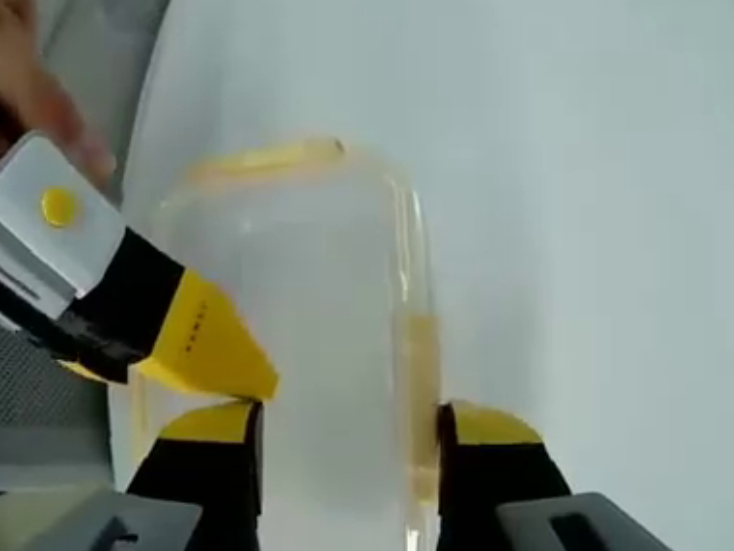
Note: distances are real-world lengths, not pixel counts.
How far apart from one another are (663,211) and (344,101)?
0.190 metres

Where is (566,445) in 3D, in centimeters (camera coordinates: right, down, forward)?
(9.8, 8.6, 17.3)

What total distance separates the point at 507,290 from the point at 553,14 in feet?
0.575

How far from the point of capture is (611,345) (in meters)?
0.175

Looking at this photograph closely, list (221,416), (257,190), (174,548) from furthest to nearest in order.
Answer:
(257,190) → (221,416) → (174,548)

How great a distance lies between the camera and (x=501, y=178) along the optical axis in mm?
196

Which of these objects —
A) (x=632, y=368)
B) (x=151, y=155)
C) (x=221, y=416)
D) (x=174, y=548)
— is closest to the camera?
(x=174, y=548)

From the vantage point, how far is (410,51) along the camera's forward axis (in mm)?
215

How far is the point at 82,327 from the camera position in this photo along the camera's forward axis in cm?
7.7

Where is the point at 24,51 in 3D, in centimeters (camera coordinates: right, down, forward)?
(-8.1, -5.0, 6.0)

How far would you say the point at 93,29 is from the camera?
0.773 ft

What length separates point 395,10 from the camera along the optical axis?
22.1cm

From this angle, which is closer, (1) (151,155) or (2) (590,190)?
(2) (590,190)

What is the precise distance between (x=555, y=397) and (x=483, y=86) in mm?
167

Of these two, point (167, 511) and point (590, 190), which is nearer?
point (167, 511)

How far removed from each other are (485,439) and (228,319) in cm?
7.1

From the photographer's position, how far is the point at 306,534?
19.3 cm

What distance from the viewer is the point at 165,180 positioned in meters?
0.240

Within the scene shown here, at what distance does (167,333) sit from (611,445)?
0.662 feet

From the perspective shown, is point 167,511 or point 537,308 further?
point 537,308

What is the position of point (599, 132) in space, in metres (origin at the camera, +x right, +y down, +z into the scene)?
(0.128, -0.073, 0.187)

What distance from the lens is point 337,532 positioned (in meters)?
0.190

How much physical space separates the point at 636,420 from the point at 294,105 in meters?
0.259
